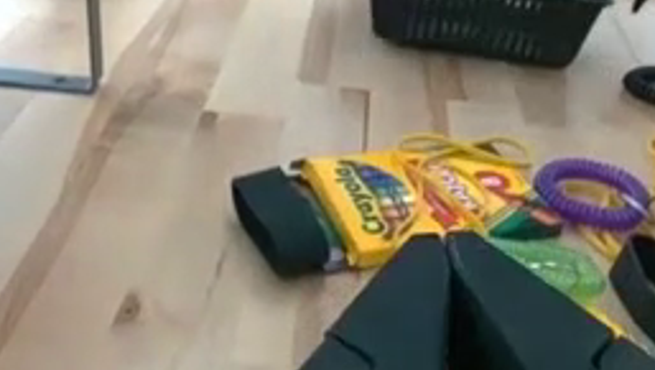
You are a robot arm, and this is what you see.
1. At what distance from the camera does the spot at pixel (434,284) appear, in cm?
8.8
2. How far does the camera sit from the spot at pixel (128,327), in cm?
30.8
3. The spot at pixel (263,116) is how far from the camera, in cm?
44.7
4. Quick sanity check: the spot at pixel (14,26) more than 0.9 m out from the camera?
no
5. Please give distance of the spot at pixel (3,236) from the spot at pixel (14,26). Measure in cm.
21.4
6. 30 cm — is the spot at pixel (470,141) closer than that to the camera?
no
